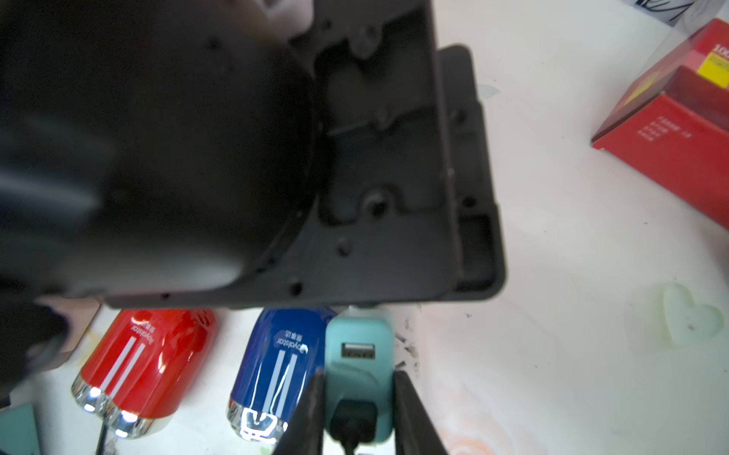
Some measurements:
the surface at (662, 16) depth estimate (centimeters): 20.3
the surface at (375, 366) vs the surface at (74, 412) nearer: surface at (375, 366)
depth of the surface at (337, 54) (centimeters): 5.6
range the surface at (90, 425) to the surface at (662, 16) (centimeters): 50.2
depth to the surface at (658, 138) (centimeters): 14.6
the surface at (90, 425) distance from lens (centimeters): 16.5
